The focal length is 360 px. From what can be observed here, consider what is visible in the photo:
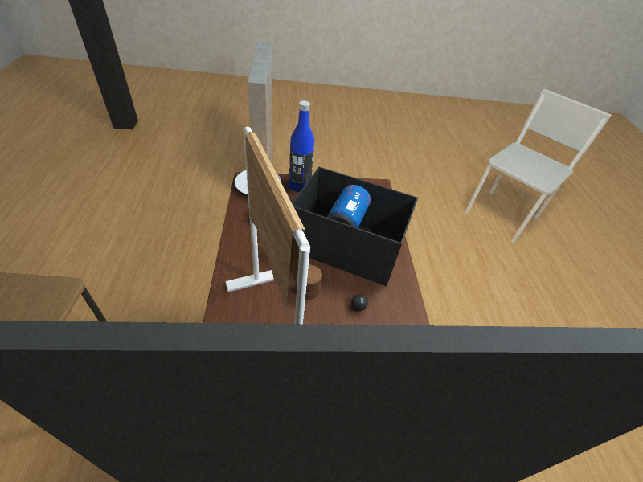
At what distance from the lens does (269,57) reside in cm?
228.6

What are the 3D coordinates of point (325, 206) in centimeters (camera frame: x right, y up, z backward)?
(1.4, 11.1, -116.0)

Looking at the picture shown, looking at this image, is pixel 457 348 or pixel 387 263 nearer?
pixel 457 348

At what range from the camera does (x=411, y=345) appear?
24.4 centimetres

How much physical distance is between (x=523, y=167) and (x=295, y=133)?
1.927 metres

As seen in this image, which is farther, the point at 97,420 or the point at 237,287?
the point at 237,287

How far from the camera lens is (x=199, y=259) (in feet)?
7.280

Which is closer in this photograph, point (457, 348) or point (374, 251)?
point (457, 348)

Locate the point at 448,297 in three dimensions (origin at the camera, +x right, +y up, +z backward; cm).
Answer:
(76.5, -34.0, -218.8)

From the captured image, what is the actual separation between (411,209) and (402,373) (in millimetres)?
825

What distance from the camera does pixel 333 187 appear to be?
3.604ft

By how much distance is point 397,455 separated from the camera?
434mm

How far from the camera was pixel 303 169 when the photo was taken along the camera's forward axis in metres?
1.182

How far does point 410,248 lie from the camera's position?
8.019 ft

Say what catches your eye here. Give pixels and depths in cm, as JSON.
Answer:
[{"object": "jar", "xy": [350, 206], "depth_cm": 95.6}, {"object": "bottle", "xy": [301, 150], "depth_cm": 113.2}, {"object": "ball", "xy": [359, 302], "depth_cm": 91.0}]

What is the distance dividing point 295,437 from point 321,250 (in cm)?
66.5

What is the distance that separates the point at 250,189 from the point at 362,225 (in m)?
0.539

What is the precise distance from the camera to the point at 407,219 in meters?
1.073
